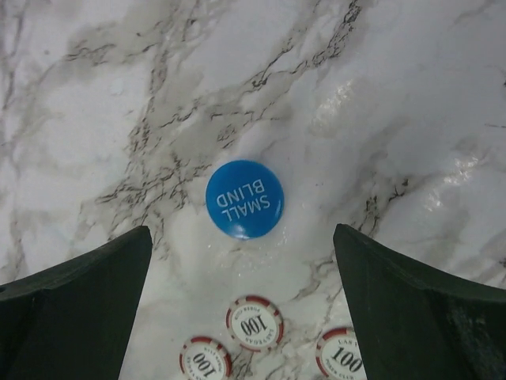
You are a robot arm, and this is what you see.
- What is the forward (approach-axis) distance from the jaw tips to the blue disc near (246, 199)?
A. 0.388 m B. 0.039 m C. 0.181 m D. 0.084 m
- B.
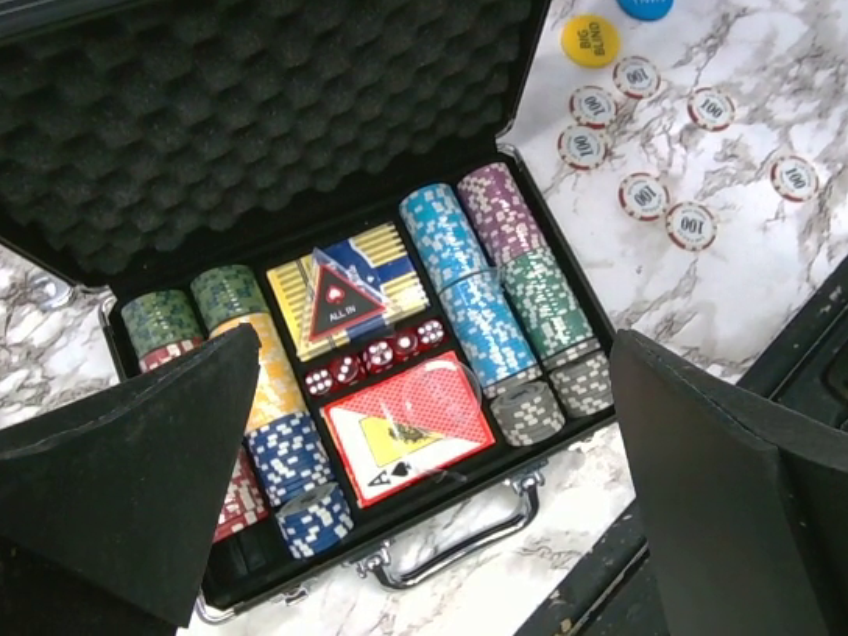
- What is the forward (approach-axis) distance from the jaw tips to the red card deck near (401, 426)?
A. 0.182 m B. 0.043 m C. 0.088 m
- C.
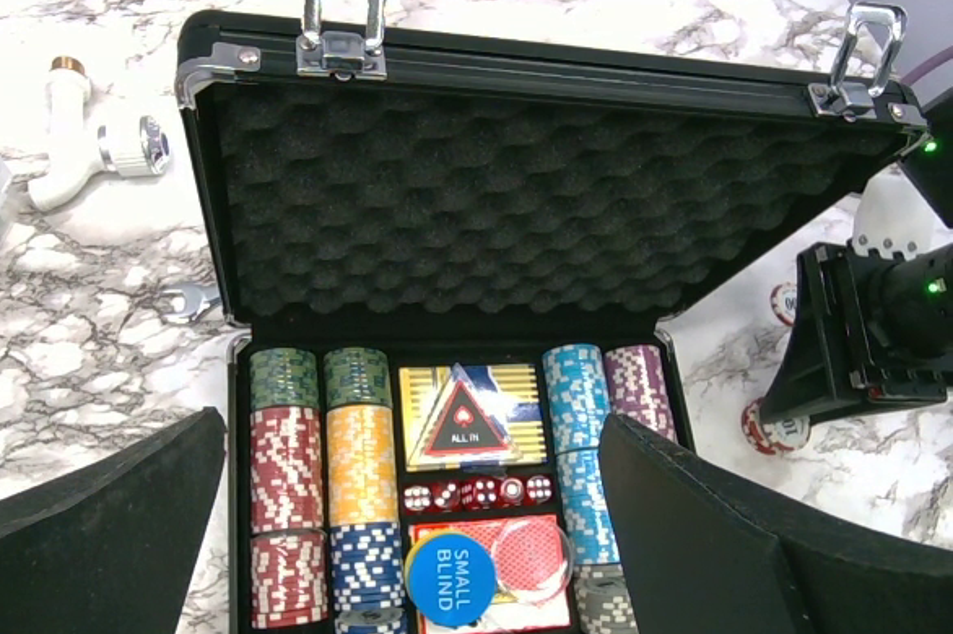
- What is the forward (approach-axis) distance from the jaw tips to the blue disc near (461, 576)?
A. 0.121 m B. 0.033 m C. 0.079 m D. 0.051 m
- D.
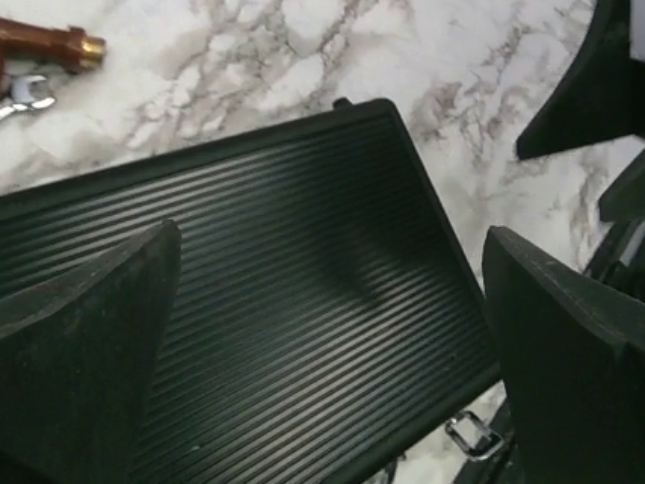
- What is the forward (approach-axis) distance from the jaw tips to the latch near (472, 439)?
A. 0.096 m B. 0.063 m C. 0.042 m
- C.
